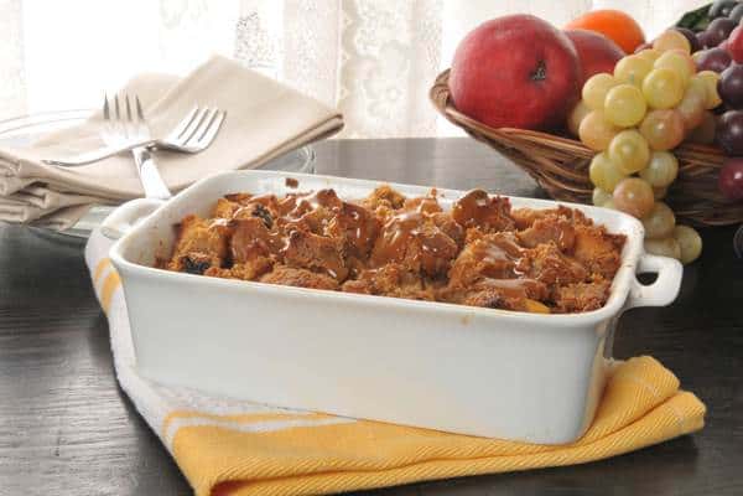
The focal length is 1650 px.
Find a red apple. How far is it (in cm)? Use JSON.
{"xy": [515, 73], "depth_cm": 100.3}
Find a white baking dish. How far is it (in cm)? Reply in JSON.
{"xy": [372, 330], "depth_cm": 74.5}
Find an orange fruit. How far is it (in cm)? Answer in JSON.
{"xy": [612, 27], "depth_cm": 109.0}
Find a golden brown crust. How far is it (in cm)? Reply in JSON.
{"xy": [406, 249], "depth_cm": 79.7}
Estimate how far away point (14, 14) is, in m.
1.364
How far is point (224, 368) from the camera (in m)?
0.777
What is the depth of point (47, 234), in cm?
97.0
